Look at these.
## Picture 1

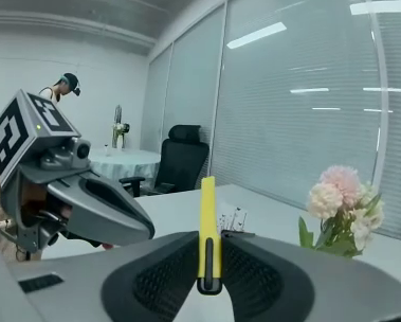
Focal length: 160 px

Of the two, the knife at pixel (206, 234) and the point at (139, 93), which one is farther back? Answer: The point at (139, 93) sits farther back.
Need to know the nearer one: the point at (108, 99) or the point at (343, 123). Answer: The point at (343, 123) is in front.
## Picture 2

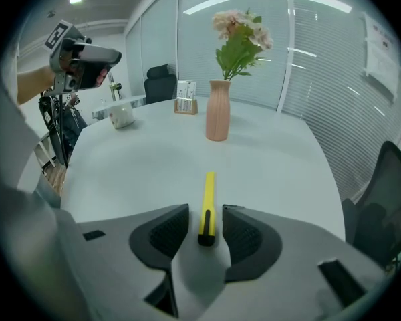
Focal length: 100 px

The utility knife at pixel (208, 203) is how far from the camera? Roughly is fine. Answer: It's 0.1 meters away.
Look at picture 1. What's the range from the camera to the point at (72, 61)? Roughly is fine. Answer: The point at (72, 61) sits about 2.4 meters away.
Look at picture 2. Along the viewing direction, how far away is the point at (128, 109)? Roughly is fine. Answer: The point at (128, 109) sits about 0.3 meters away.
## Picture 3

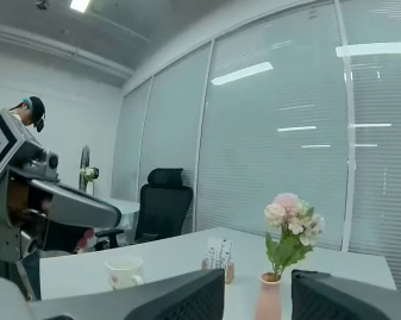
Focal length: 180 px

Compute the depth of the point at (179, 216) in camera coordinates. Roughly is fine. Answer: I'd say 1.4 meters.
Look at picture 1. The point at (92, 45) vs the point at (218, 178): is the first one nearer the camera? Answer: No
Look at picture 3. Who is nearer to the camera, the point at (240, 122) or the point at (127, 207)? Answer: The point at (240, 122) is in front.
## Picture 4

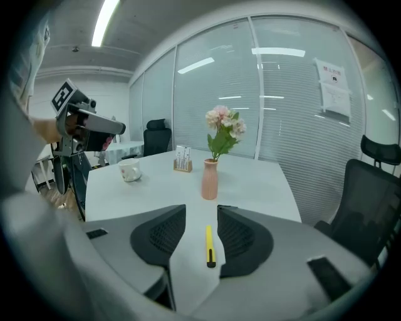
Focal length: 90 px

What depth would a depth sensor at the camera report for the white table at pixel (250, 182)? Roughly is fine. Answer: Its depth is about 0.4 meters.
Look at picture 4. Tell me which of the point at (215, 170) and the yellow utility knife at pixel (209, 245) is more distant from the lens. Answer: The point at (215, 170) is more distant.
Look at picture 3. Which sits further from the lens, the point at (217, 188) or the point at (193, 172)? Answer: The point at (193, 172).
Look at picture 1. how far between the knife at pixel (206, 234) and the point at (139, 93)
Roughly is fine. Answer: The distance is about 3.6 meters.
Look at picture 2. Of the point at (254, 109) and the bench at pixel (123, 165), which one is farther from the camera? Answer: The point at (254, 109).
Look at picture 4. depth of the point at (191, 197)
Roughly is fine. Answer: I'd say 0.3 meters.
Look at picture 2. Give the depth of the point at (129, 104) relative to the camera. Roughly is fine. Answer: Its depth is about 0.3 meters.
